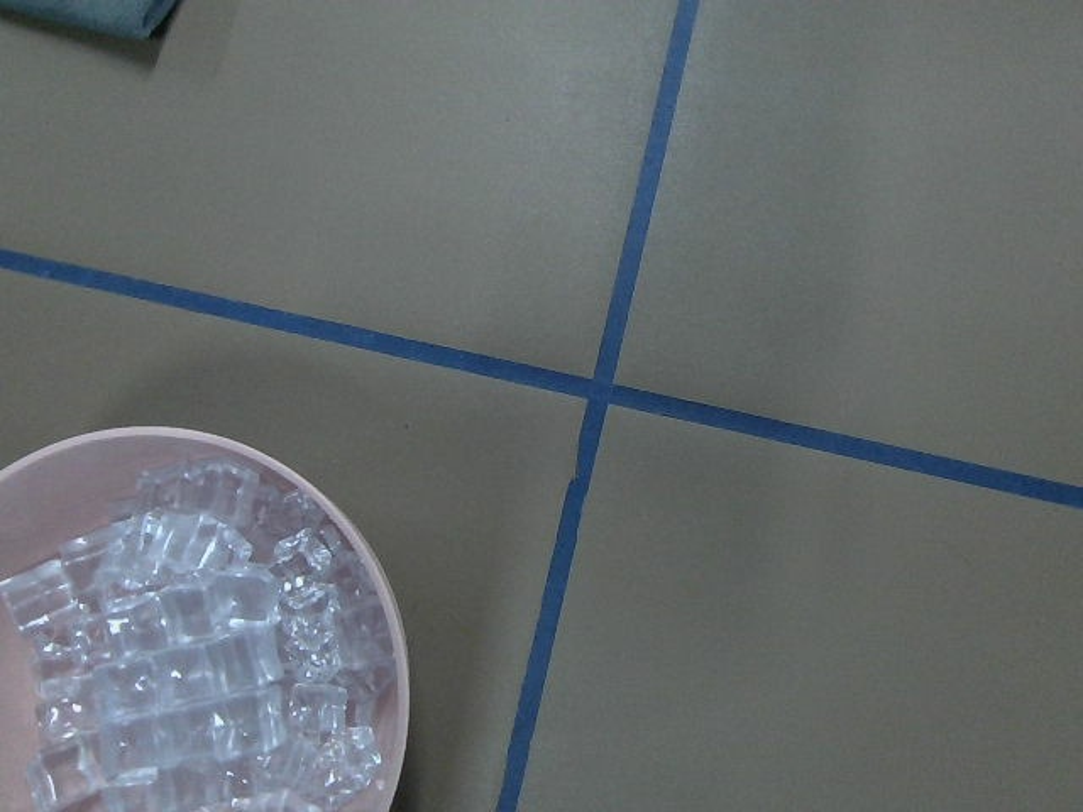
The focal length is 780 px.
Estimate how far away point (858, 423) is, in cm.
38.0
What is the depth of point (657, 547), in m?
0.378
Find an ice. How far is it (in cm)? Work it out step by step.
Pixel: (317, 702)
Opposite edges: (318, 684), (318, 741)
Size in the image = 741 - 684 = 57 px
True size ≈ 2.3 cm
Distance = focal length * true size / size in the image = 780 * 2.3 / 57 = 31.5 cm
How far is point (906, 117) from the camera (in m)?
0.393
